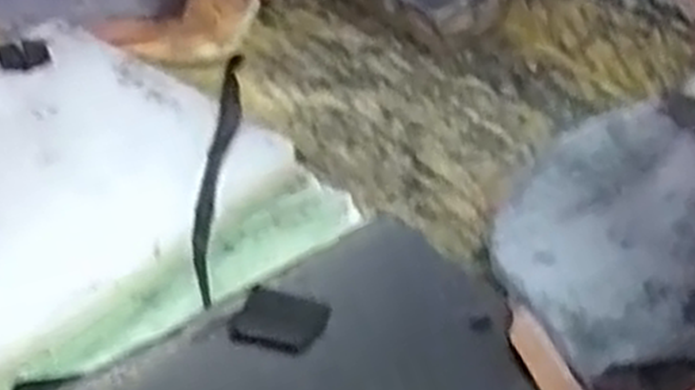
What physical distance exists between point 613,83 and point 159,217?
315 mm

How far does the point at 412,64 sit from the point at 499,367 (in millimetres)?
297

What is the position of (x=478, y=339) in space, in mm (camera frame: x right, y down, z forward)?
(61, 67, 481)

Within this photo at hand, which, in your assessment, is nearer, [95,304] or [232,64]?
[95,304]

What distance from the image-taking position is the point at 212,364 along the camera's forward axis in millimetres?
467

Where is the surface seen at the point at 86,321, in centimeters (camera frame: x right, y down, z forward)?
(-12.3, 6.0, 51.9)

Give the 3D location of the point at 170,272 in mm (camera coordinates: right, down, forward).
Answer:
(-89, 39, 547)

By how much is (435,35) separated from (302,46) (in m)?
0.093

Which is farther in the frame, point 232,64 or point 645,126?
point 232,64

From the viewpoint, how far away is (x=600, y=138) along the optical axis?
0.548 metres

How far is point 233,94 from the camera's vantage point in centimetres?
65.4

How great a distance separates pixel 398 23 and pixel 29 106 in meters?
0.257

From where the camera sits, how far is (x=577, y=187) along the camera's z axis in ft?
1.775

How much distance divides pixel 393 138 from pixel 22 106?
0.704 ft

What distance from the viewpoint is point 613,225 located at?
0.521 m

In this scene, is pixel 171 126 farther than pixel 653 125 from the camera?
Yes

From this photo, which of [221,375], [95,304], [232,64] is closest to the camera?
[221,375]

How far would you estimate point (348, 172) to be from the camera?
0.624 m

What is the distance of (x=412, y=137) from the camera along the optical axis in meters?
0.646

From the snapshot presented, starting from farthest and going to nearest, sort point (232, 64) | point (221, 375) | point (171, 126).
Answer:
point (232, 64) > point (171, 126) > point (221, 375)

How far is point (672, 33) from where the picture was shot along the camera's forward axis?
63.9 centimetres

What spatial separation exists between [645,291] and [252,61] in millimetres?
333

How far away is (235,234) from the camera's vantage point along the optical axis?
570mm
